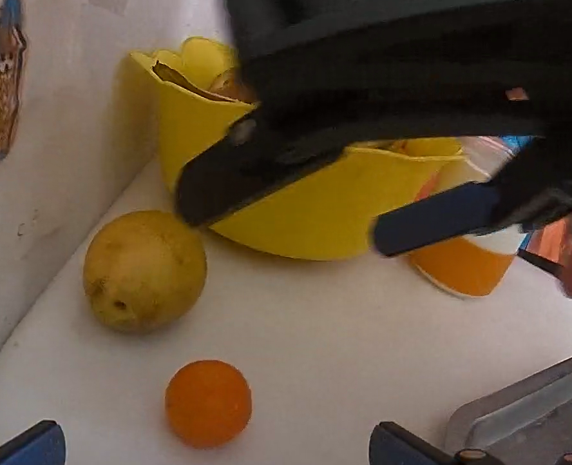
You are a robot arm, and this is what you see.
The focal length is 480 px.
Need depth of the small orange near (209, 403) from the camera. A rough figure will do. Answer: 16 cm
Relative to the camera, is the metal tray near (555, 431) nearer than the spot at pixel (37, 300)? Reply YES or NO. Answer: NO
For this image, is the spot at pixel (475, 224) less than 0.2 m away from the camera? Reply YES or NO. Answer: YES
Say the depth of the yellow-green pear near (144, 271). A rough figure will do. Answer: 19 cm
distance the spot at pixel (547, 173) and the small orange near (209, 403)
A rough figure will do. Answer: 13 cm
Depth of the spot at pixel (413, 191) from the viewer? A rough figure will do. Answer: 27 cm
